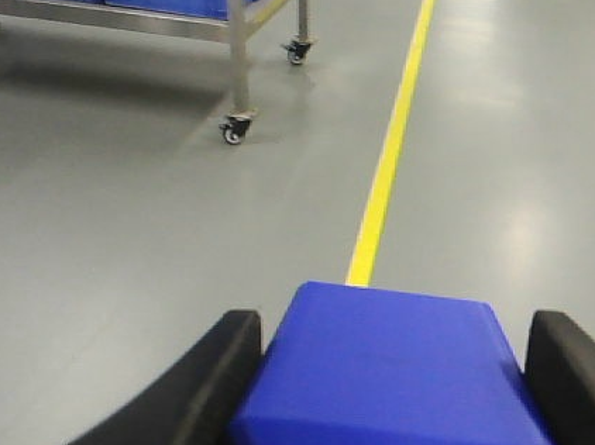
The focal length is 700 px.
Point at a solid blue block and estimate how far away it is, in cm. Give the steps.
Location: (388, 430)
Edge pixels: (236, 416), (535, 416)
Apparent span = 535 - 236 = 299 px
Real span ≈ 4.4 cm
Depth = focal length · real span / apparent span = 700 · 4.4 / 299 = 10.3 cm
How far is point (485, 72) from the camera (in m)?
2.929
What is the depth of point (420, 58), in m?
3.017
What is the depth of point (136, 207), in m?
1.908
